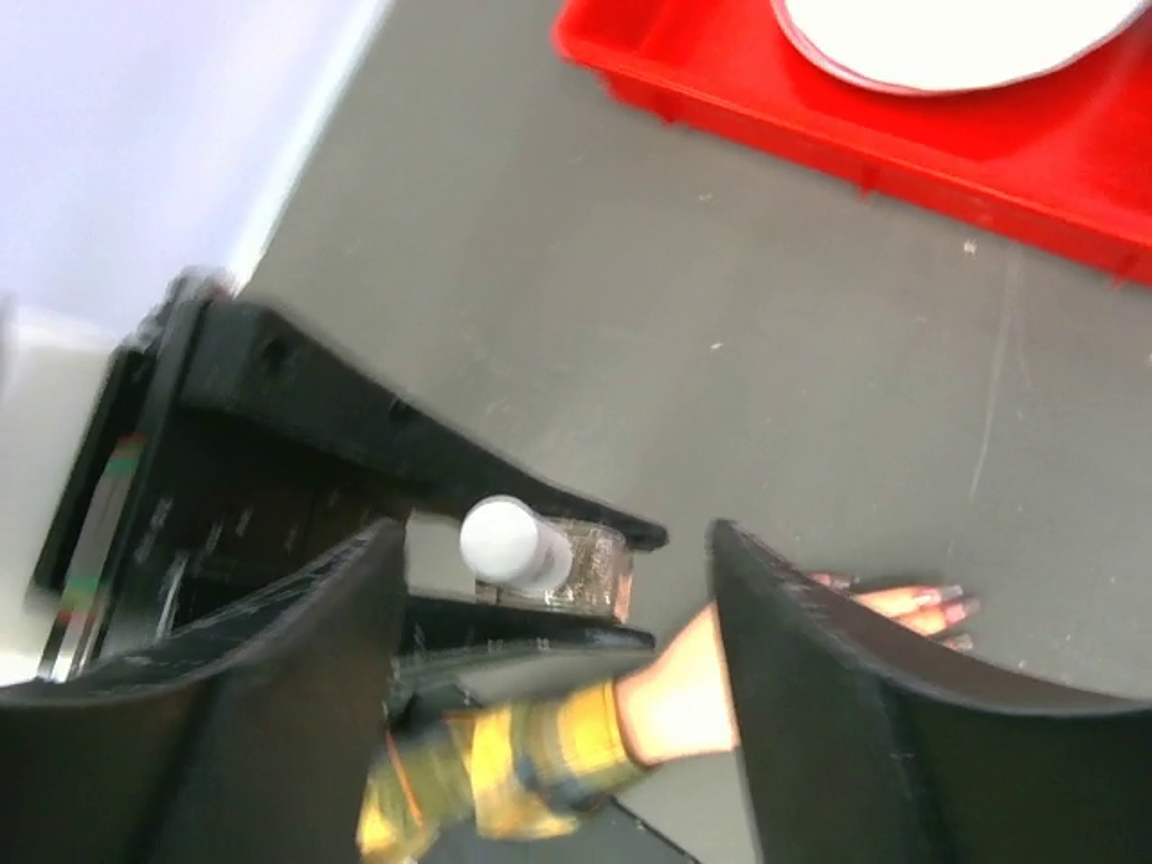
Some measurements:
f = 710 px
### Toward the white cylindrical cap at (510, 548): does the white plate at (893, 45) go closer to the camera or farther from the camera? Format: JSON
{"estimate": "closer"}

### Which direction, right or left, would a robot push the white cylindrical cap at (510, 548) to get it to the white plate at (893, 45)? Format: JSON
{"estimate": "right"}

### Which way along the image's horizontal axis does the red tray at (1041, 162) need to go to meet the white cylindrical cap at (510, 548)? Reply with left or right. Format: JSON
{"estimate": "left"}

